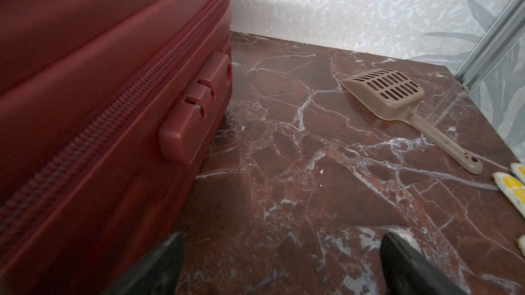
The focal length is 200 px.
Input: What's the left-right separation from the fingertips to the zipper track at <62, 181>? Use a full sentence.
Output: The left-right offset of the zipper track at <62, 181> with respect to the end effector is 7.4 centimetres left.
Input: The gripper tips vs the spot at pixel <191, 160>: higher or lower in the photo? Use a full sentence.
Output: The gripper tips are lower in the photo.
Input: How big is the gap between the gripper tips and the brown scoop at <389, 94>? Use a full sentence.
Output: Right now, the brown scoop at <389, 94> is 25.2 centimetres from the gripper tips.
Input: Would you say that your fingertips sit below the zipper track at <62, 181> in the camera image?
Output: Yes.
